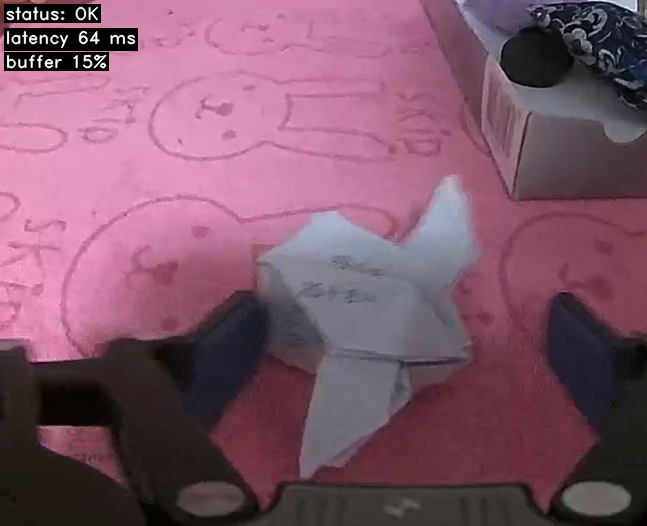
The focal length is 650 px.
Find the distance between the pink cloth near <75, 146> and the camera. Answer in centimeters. 25.2 centimetres
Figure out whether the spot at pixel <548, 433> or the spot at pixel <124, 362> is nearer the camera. the spot at pixel <124, 362>
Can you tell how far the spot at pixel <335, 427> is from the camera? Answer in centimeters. 13.8 centimetres
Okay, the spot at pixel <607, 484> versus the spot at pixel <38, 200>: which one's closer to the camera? the spot at pixel <607, 484>
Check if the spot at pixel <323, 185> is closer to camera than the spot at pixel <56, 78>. yes
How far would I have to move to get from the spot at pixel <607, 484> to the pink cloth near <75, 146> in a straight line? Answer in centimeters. 24.0 centimetres
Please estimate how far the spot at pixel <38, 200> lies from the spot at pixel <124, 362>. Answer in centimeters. 15.1 centimetres
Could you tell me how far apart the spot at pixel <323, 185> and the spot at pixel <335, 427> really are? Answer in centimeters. 11.5 centimetres
